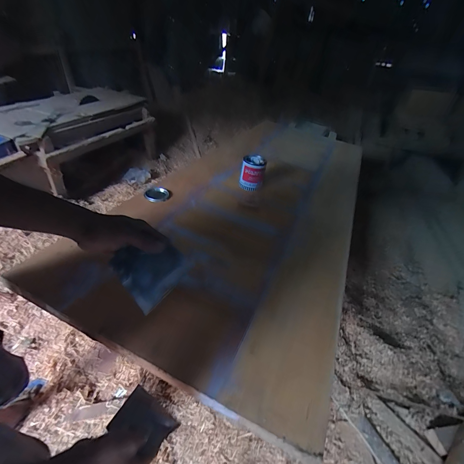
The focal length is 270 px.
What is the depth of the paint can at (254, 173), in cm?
120.8
